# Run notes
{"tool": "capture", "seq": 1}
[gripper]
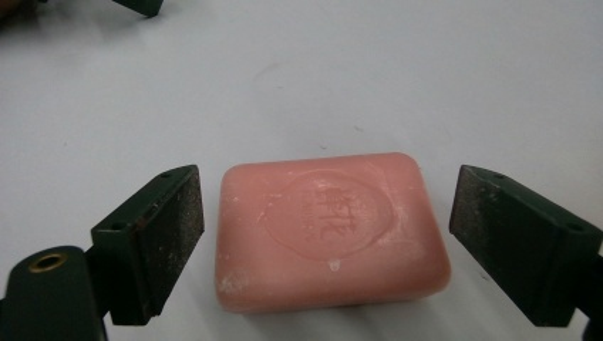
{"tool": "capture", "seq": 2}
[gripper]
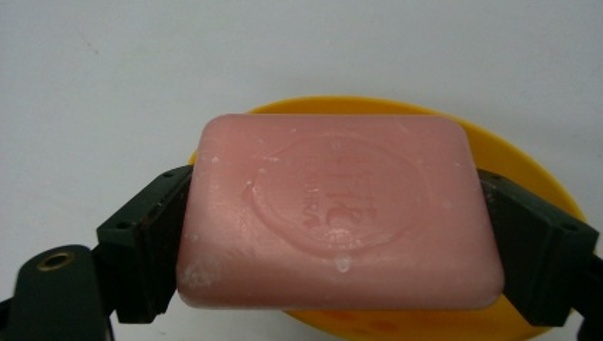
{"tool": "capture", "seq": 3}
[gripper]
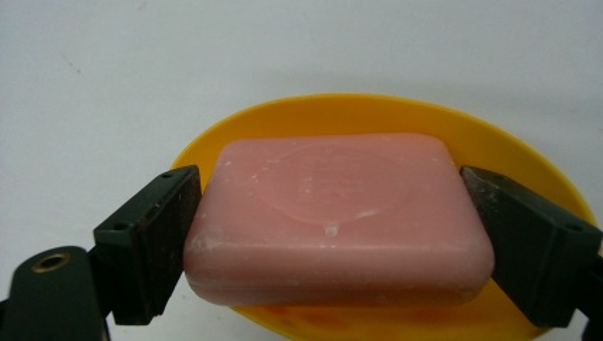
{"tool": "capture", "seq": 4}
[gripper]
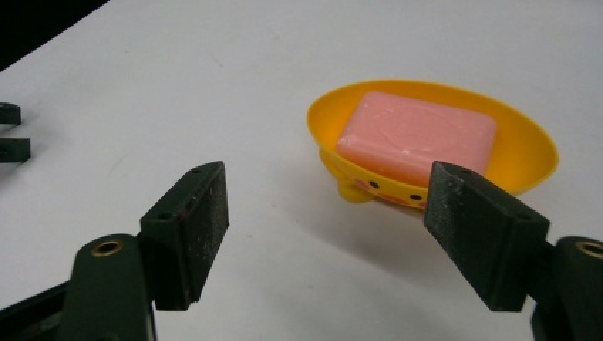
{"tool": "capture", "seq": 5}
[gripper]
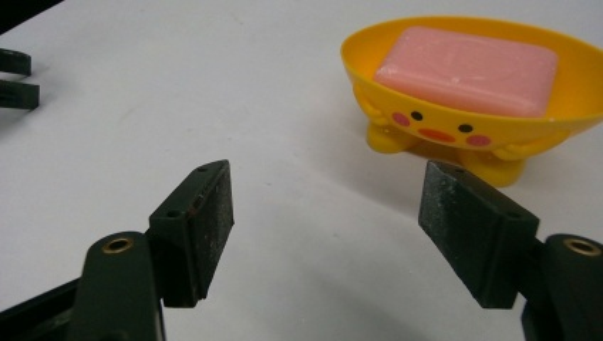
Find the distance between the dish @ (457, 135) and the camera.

139 millimetres

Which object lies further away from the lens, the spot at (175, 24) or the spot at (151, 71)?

the spot at (175, 24)

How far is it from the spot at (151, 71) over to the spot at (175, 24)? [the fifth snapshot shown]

86 millimetres

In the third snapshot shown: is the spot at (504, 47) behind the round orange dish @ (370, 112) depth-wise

yes

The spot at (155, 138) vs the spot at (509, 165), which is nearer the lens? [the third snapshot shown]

the spot at (509, 165)

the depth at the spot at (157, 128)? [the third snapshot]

196 millimetres

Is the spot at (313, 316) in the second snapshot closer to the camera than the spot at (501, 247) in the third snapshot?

no

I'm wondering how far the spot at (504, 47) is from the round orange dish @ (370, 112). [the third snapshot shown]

109 millimetres

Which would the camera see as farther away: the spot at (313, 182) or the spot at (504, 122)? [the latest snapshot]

the spot at (313, 182)

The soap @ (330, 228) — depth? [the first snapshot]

104 millimetres

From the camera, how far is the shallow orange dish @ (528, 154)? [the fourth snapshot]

155 millimetres

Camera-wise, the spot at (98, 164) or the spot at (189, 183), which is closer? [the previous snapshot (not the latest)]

the spot at (189, 183)

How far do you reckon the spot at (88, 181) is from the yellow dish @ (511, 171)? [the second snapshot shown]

226 millimetres

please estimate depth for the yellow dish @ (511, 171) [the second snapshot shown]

83 millimetres

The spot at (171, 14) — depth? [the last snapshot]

364 millimetres

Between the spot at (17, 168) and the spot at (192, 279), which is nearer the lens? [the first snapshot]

the spot at (192, 279)

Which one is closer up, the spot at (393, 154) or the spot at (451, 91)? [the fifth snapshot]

the spot at (451, 91)

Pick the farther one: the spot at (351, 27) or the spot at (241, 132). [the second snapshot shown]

the spot at (351, 27)

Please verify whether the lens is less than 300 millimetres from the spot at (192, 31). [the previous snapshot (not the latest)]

no

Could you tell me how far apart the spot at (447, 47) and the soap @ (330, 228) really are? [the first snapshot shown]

160 millimetres

